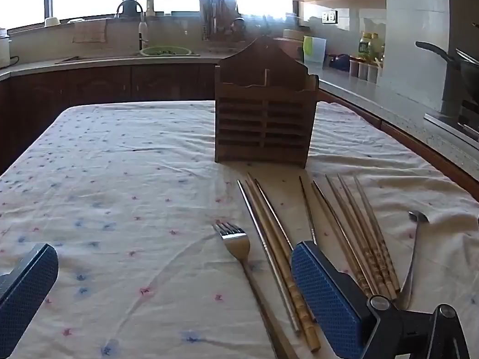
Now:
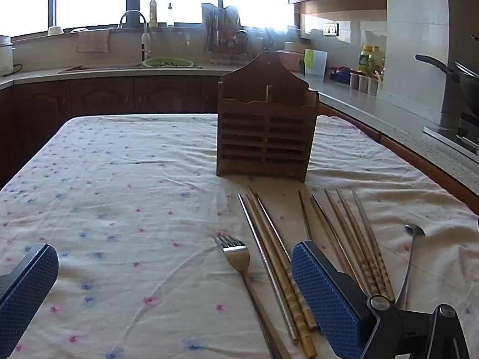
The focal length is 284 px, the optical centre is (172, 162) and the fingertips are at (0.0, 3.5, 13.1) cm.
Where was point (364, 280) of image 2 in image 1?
[368, 268]
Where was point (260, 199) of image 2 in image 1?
[260, 185]
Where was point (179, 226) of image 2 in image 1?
[176, 214]
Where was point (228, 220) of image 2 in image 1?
[227, 207]
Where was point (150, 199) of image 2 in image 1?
[147, 186]
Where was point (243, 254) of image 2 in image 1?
[242, 242]
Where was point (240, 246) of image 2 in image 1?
[240, 234]
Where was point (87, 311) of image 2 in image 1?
[80, 303]
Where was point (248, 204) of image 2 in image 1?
[248, 190]
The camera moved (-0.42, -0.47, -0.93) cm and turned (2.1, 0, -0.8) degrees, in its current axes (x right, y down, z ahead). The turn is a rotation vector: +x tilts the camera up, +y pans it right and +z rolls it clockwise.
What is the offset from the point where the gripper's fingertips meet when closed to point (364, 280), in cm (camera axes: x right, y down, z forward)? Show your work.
In image 1: (368, 268)
Lens distortion: too large to triangulate
Estimated depth ≈ 20.9 cm
Right of the camera ≈ 18.4 cm
Down from the camera ≈ 11.3 cm
From the fingertips = (right, down, depth) − fingertips = (18.4, 11.3, 20.9) − (0.0, 3.5, 13.1) = (18.4, 7.8, 7.8) cm
Is that point where the fingertips would close? no
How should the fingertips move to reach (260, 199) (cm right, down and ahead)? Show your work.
In image 1: (260, 185)
Lens distortion: small
With the camera's turn undone = (260, 185) rotated by (-2.1, 0, 0.8) degrees = (260, 197)
Parallax in y = 197 − 199 = -2 px, too small to triangulate
Estimated depth ≈ 36.0 cm
Right of the camera ≈ 11.7 cm
Down from the camera ≈ 4.9 cm
From the fingertips = (right, down, depth) − fingertips = (11.7, 4.9, 36.0) − (0.0, 3.5, 13.1) = (11.7, 1.4, 22.9) cm
Is that point where the fingertips would close? no
